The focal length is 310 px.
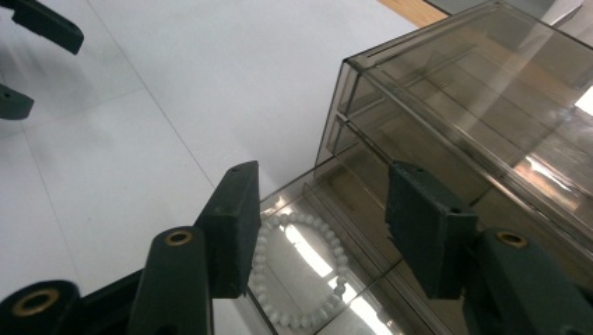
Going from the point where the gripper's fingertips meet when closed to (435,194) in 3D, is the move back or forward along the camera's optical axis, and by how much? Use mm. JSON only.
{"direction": "back", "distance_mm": 35}

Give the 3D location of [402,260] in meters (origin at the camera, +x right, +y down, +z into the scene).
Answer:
(0.067, 0.060, 0.193)

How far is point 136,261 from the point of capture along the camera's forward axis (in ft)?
0.593

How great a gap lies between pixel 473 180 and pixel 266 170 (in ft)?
0.463

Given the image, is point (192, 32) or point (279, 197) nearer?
point (279, 197)

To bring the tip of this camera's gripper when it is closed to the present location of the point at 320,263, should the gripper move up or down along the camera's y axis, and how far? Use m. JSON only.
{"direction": "down", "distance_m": 0.053}

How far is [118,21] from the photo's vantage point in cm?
31.0

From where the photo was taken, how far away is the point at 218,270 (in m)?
0.075

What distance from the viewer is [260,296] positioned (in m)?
0.175

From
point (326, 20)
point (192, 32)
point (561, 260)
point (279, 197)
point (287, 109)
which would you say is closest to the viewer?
point (561, 260)

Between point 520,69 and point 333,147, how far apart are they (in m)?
0.108

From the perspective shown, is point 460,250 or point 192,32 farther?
point 192,32

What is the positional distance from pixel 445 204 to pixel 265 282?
0.439 ft

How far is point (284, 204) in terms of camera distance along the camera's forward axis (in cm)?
21.0

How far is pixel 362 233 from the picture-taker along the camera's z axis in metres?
0.202

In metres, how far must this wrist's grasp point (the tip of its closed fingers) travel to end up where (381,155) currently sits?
0.057

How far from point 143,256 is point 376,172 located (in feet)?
0.480

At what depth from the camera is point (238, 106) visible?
10.22 inches

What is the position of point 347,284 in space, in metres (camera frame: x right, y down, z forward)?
(0.031, 0.071, 0.183)

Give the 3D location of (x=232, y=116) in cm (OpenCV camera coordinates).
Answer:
(-5.2, -4.2, 25.3)

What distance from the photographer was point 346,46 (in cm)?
32.3

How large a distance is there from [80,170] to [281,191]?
0.465 feet

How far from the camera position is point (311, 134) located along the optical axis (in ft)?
0.819

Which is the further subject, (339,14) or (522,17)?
(339,14)

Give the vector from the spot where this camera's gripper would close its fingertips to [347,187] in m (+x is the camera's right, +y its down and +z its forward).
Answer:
(0.028, 0.008, 0.108)

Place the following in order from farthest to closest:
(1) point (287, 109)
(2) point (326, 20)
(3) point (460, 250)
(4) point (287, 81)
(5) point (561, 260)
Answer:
(2) point (326, 20)
(4) point (287, 81)
(1) point (287, 109)
(5) point (561, 260)
(3) point (460, 250)

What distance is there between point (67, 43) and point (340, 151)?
0.732 feet
